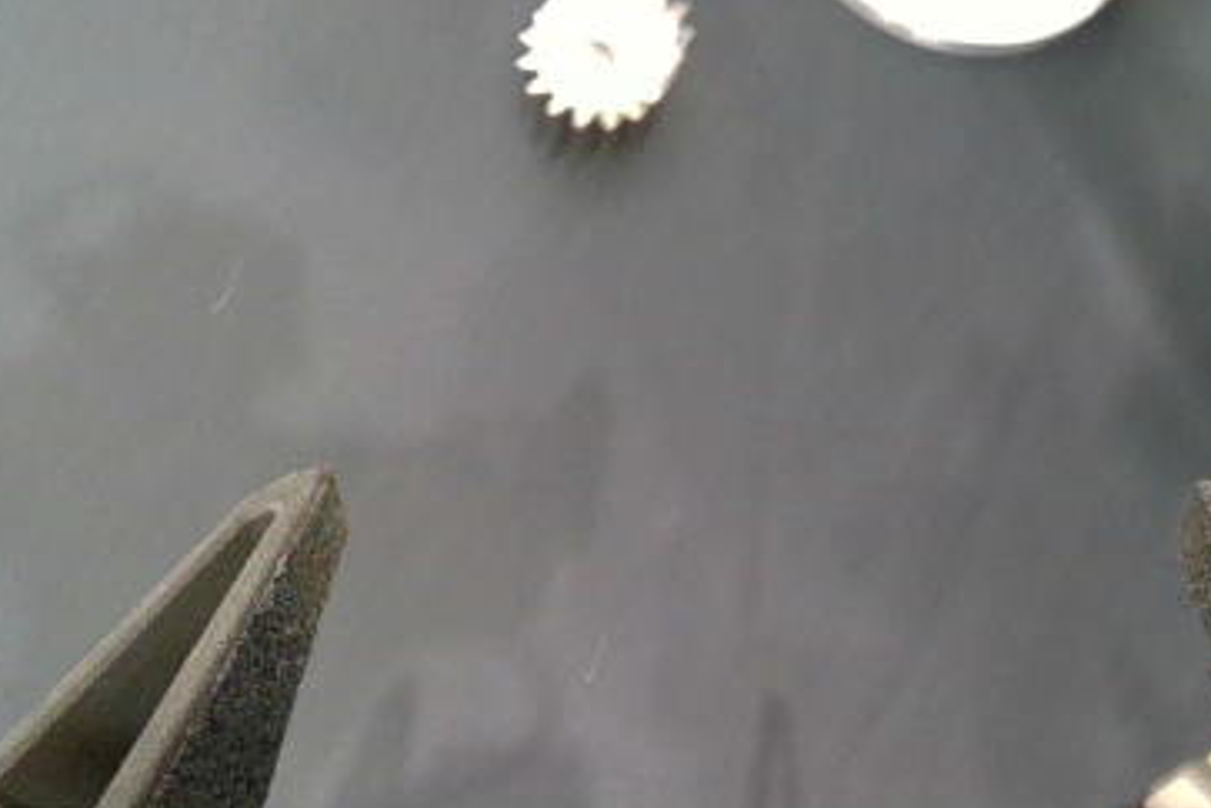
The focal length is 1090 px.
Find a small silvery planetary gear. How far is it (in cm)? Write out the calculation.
Pixel: (608, 35)
Opposite edges: (543, 2), (666, 88)
Apparent size = sqrt((666 - 543)^2 + (88 - 2)^2) = 150 px
True size ≈ 4.3 cm
Distance = focal length * true size / apparent size = 1090 * 4.3 / 150 = 31.2 cm
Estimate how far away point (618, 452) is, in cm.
32.0
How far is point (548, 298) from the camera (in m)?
0.322
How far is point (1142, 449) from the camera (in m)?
0.357
